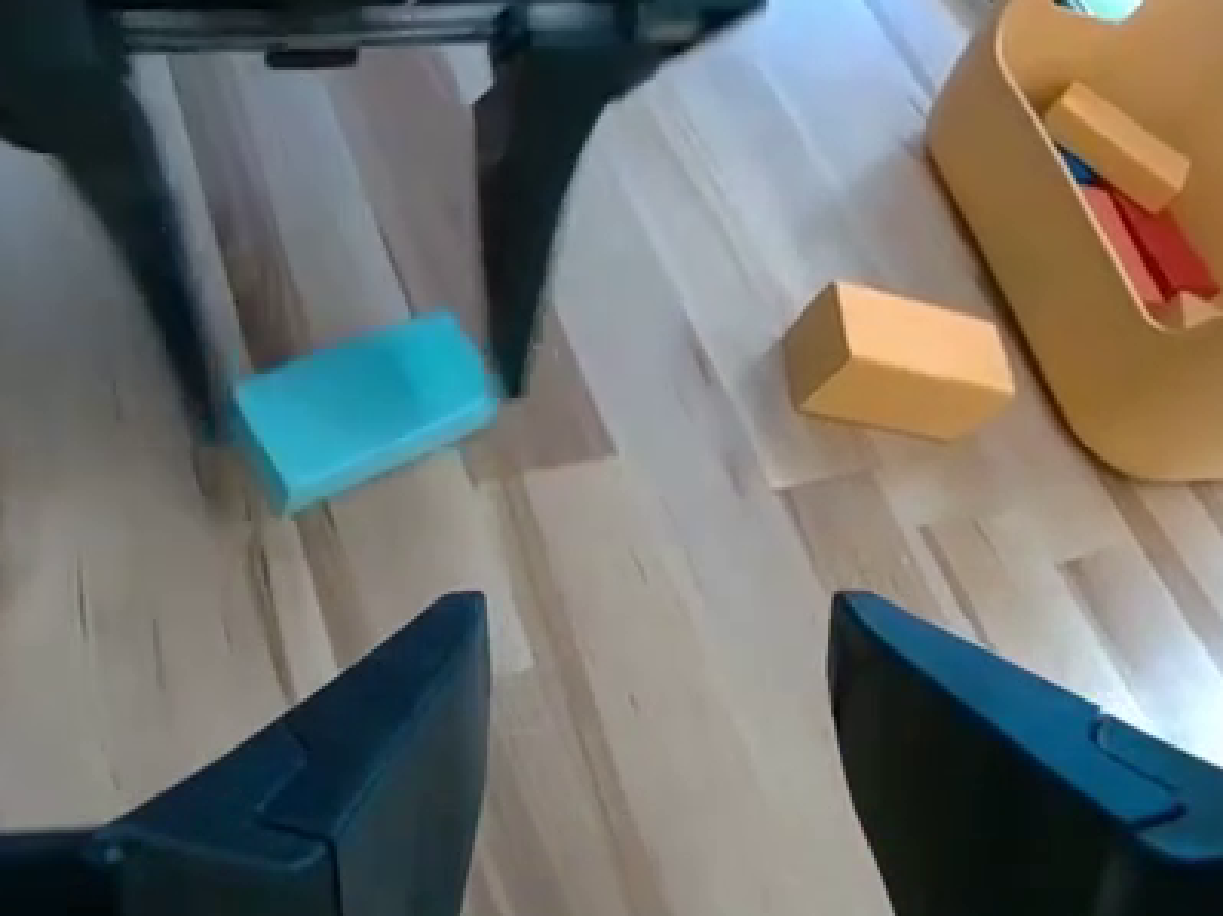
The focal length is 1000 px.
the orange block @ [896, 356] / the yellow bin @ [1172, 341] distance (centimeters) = 8.8
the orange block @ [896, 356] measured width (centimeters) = 4.0
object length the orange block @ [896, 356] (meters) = 0.069
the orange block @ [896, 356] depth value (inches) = 11.3
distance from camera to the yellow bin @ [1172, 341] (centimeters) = 29.8
